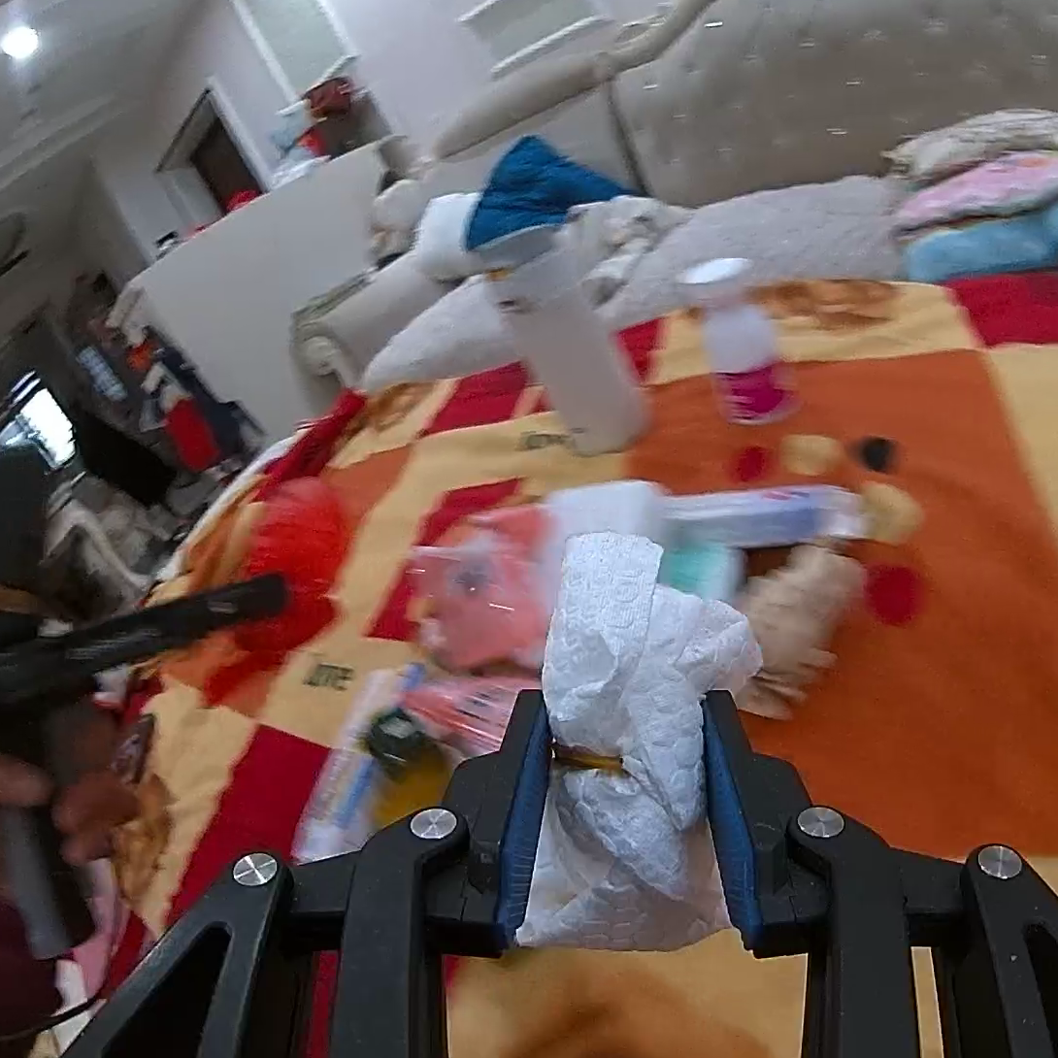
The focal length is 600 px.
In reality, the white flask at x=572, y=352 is 5.9 cm wide.
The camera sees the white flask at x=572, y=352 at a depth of 38.6 cm.
